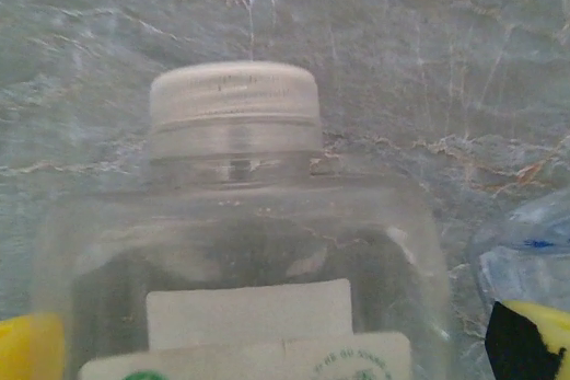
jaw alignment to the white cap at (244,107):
0.6 centimetres to the left, 4.4 centimetres up
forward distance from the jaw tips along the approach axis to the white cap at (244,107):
1.4 centimetres
